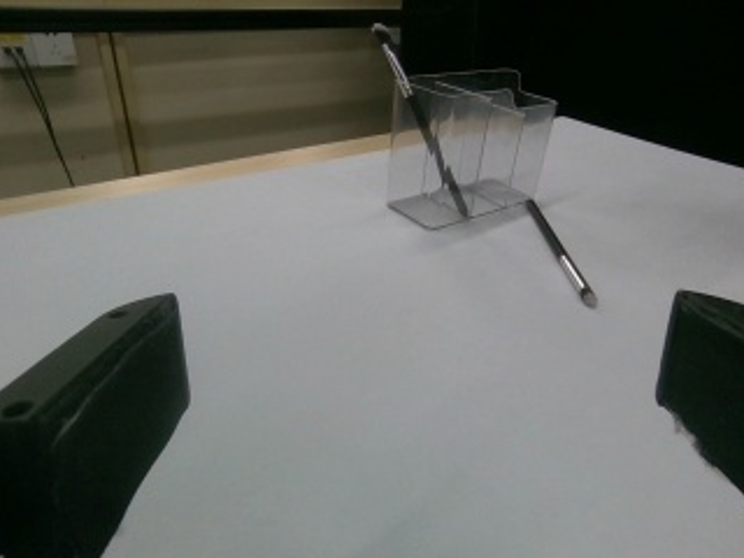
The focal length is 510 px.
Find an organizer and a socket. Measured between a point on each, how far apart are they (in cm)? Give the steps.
Organizer: at (489, 122), depth ≈ 36.0 cm
Socket: at (47, 47), depth ≈ 117.3 cm
Offset across the image ≈ 94.9 cm
Depth offset = 117.3 - 36.0 = 81.3 cm
Straight-line distance = √(offset across the image² + depth offset²) = √(94.9² + 81.3²) = 125.0 cm
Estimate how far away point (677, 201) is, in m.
0.462
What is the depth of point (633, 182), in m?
0.499
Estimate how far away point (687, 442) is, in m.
0.222
